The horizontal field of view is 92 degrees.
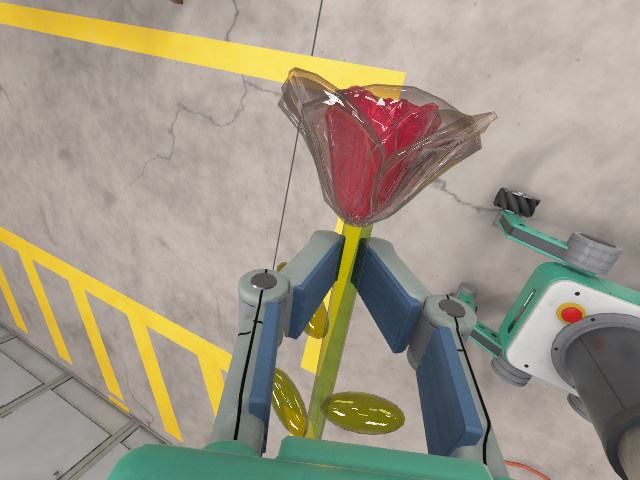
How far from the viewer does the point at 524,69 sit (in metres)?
0.860

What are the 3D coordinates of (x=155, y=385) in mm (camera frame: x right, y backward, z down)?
(-1092, -2043, 966)

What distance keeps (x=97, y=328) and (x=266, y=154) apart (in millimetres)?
1872

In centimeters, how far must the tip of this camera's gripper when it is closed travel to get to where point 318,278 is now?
2.6

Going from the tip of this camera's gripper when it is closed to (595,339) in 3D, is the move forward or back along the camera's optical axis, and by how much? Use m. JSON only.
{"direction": "forward", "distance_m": 0.448}

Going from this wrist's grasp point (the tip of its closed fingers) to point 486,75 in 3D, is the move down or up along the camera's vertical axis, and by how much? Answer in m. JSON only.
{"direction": "up", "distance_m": 0.492}

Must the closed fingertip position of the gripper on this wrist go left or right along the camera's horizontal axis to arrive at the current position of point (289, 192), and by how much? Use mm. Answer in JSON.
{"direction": "left", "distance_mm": 137}

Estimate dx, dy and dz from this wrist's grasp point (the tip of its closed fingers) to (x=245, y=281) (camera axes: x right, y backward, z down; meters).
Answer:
(-0.034, 0.035, 0.000)

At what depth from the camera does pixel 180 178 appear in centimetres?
147.4

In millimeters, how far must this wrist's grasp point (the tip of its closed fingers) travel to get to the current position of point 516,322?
743

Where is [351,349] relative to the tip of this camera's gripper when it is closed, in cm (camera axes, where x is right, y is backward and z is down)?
(12.6, -121.6, 46.6)

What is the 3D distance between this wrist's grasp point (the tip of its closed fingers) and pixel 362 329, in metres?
1.234

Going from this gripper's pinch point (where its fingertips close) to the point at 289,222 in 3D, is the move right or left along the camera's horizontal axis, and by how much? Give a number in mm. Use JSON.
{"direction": "left", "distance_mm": 140}

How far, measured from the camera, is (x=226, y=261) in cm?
149.8

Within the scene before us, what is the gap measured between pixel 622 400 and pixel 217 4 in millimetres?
1576

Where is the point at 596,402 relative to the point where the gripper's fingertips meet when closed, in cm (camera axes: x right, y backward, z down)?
(43.0, -36.6, 24.8)

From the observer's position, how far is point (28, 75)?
172.0cm

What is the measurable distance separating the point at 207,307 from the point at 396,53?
4.702 feet

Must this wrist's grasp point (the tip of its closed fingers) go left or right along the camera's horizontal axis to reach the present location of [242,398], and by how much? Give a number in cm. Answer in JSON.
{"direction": "left", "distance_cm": 2.7}

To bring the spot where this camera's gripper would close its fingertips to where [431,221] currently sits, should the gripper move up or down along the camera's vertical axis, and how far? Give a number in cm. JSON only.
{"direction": "up", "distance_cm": 7.6}
